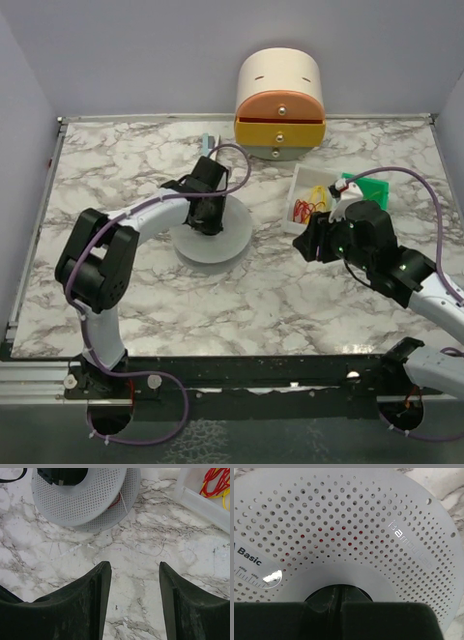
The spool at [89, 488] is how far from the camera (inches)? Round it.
11 inches
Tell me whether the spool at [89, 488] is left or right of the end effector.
Left
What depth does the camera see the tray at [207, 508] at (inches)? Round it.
10 inches
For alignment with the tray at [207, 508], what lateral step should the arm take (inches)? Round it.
Right by 4 inches
